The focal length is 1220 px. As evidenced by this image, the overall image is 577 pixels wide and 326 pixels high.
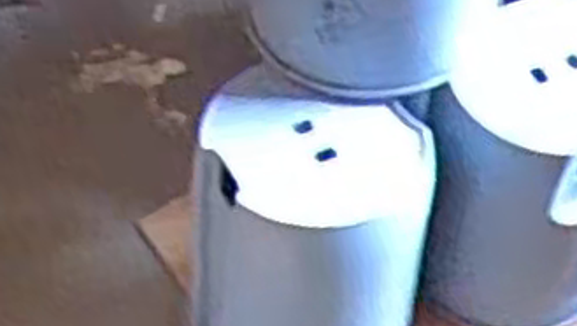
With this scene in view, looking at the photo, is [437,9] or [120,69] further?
[120,69]

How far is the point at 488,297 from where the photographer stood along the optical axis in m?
1.474

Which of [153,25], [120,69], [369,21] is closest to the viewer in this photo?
[369,21]

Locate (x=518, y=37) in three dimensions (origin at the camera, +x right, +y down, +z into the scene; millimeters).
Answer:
(247, -135, 1345)

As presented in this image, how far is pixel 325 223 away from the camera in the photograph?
48.18 inches

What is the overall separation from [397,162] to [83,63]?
0.749 meters

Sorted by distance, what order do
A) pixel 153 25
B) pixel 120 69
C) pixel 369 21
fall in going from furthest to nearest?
pixel 153 25 > pixel 120 69 > pixel 369 21

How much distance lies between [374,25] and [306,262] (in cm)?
25.2

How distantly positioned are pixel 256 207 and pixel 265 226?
2.2 centimetres

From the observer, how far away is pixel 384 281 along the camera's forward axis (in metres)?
1.304

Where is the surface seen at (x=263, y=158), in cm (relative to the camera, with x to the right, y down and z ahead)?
(-2.5, -0.4, 126.0)

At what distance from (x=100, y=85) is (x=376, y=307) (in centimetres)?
73.8

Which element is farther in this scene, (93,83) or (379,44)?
(93,83)

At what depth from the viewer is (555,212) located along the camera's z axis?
133.3cm

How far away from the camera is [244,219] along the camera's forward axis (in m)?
1.221

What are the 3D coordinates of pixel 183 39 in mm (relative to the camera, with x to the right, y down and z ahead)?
(-183, -214, 2122)

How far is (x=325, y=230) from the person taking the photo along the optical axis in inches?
48.28

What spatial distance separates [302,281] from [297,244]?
6.0 cm

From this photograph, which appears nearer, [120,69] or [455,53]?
[455,53]

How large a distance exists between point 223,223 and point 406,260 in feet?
0.633

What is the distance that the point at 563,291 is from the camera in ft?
4.866

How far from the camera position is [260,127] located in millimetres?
1288

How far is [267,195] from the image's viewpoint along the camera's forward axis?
1.232 m
